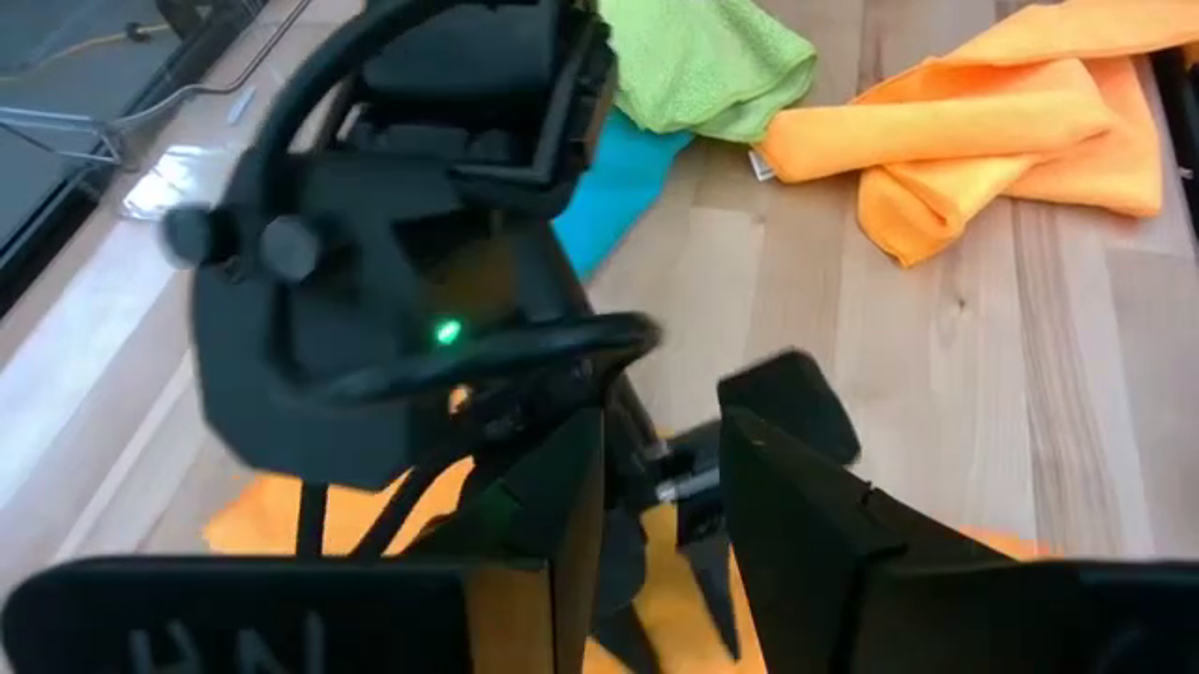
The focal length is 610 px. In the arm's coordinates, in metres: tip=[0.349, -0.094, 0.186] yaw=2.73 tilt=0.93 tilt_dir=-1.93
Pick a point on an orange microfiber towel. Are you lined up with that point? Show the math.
Orange microfiber towel: at (1018, 120)
Going straight down, the gripper lands at: (657, 623)
Gap right in the image ≈ 0.219 m
Gap up in the image ≈ 0.255 m
Image right, in the arm's axes = (cos(yaw), sin(yaw)) = (cos(2.73), sin(2.73)) = (-0.916, 0.400)
Image up, in the arm's axes = (-sin(yaw), cos(yaw)) = (-0.400, -0.916)
Move = gap right × image right + gap up × image up = 0.219 × (-0.916, 0.400) + 0.255 × (-0.400, -0.916) = (-0.303, -0.146) m
Target = tip + move = (0.349, -0.094) + (-0.303, -0.146) = (0.046, -0.240) m
Distance to move = √((-0.303)² + (-0.146)²) = 0.336 m
Lined up (within 0.02 m)? 0.336 ≥ 0.02, so no
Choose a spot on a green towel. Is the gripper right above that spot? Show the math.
Green towel: at (718, 66)
Going straight down, the gripper lands at: (657, 623)
Gap right in the image ≈ 0.054 m
Gap up in the image ≈ 0.321 m
Image right, in the arm's axes = (cos(yaw), sin(yaw)) = (cos(2.73), sin(2.73)) = (-0.916, 0.400)
Image up, in the arm's axes = (-sin(yaw), cos(yaw)) = (-0.400, -0.916)
Move = gap right × image right + gap up × image up = 0.054 × (-0.916, 0.400) + 0.321 × (-0.400, -0.916) = (-0.178, -0.272) m
Target = tip + move = (0.349, -0.094) + (-0.178, -0.272) = (0.171, -0.366) m
Distance to move = √((-0.178)² + (-0.272)²) = 0.325 m
Lined up (within 0.02 m)? 0.325 ≥ 0.02, so no
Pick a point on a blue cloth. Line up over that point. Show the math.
Blue cloth: at (622, 184)
Going straight down, the gripper lands at: (657, 623)
Gap right in the image ≈ -0.011 m
Gap up in the image ≈ 0.250 m
Image right, in the arm's axes = (cos(yaw), sin(yaw)) = (cos(2.73), sin(2.73)) = (-0.916, 0.400)
Image up, in the arm's axes = (-sin(yaw), cos(yaw)) = (-0.400, -0.916)
Move = gap right × image right + gap up × image up = -0.011 × (-0.916, 0.400) + 0.250 × (-0.400, -0.916) = (-0.090, -0.233) m
Target = tip + move = (0.349, -0.094) + (-0.090, -0.233) = (0.259, -0.327) m
Distance to move = √((-0.090)² + (-0.233)²) = 0.250 m
Lined up before the move (within 0.02 m)? 0.250 ≥ 0.02, so no
